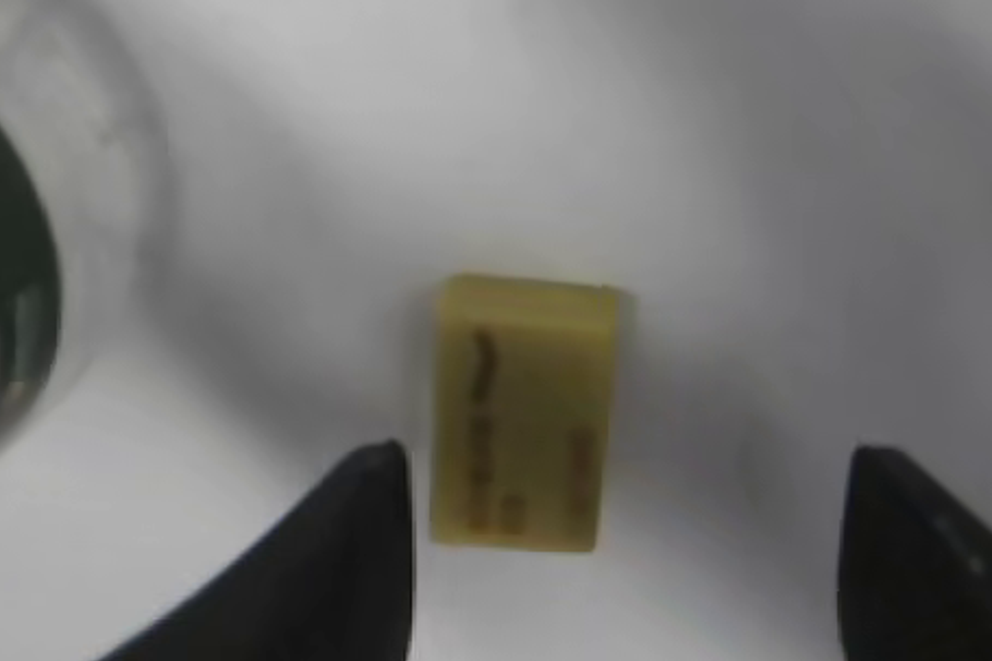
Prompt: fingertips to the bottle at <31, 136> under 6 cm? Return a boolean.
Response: False

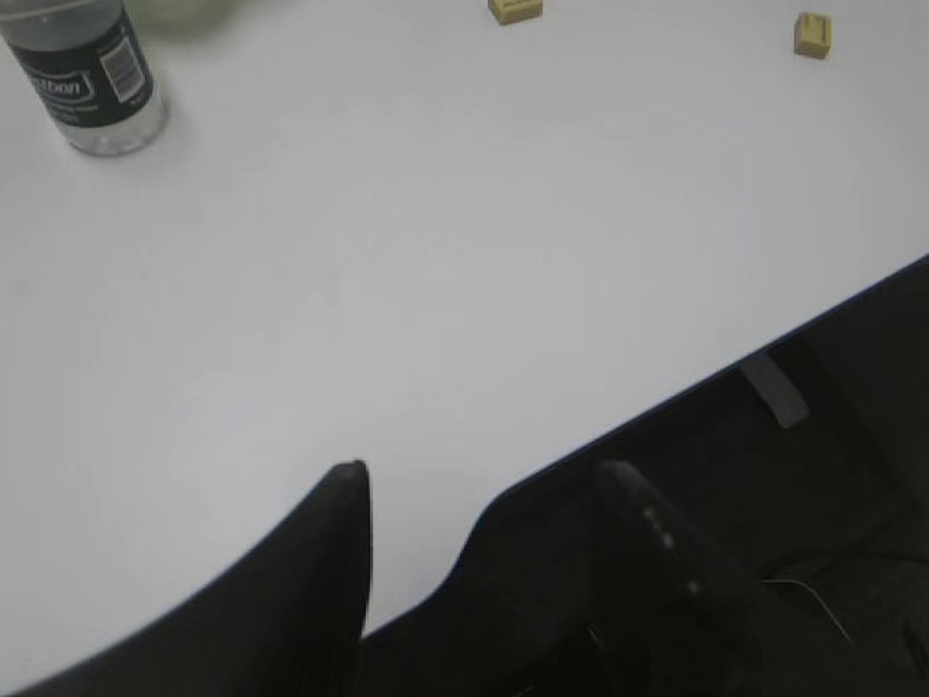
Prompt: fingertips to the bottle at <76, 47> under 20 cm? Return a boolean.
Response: False

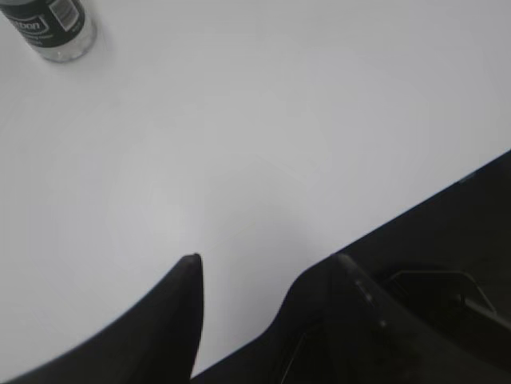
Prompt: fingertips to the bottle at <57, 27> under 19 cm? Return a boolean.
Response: False

